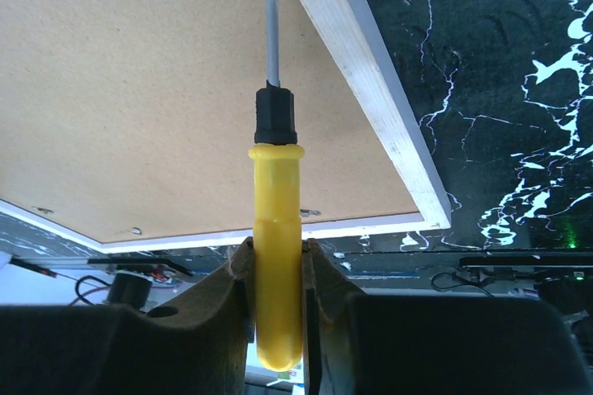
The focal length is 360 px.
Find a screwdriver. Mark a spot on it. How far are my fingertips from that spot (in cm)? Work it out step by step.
Where the fingertips would meet: pixel (280, 244), depth ≈ 14.9 cm
Screwdriver: pixel (276, 152), depth ≈ 11.8 cm
Forward = object depth - fingertip depth = 11.8 - 14.9 = -3.1 cm
Right of the fingertips ≈ 0.0 cm
Down from the fingertips ≈ -3.4 cm
Distance = √(forward² + right² + down²) = √((-3.1)² + 0.0² + (-3.4)²) = 4.6 cm
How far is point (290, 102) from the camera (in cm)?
12.1
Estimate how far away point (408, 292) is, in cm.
48.1
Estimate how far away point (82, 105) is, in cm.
21.0
